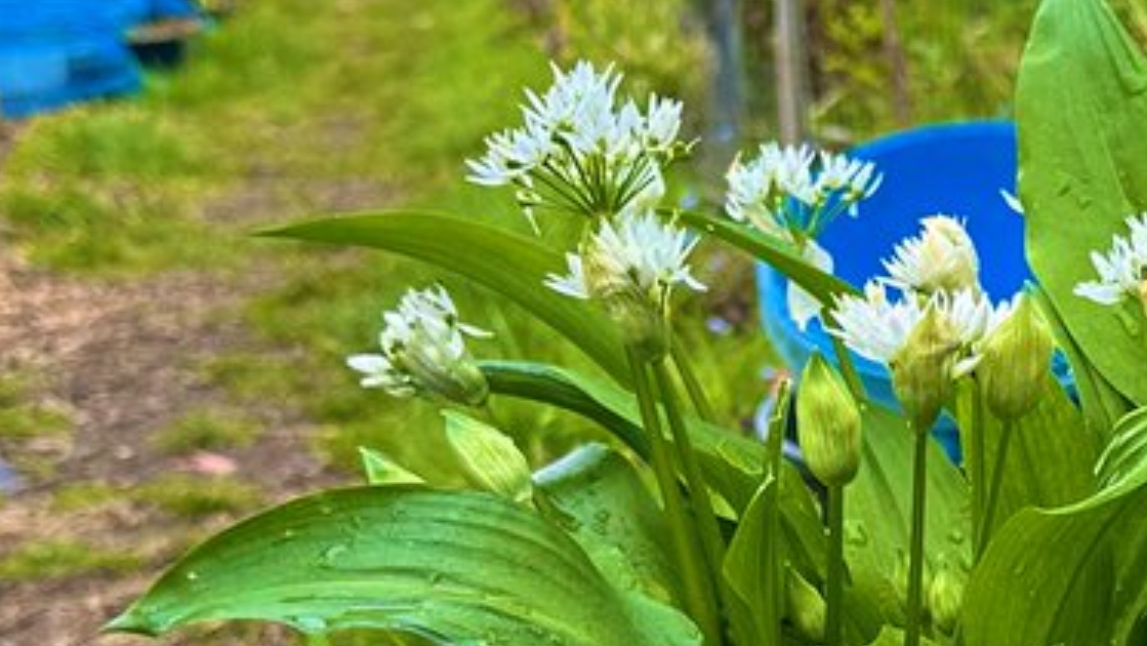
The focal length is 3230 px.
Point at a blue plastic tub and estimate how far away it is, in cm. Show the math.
Location: (908, 207)
Edge pixels: (767, 333), (1013, 143)
Span in the image = √((1013 − 767)² + (333 − 143)²) = 311 px
Actual span ≈ 18.0 cm
Distance = focal length × actual span / span in the image = 3230 × 18.0 / 311 = 186.9 cm
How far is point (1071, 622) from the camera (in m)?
1.005
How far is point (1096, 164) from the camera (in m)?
1.105
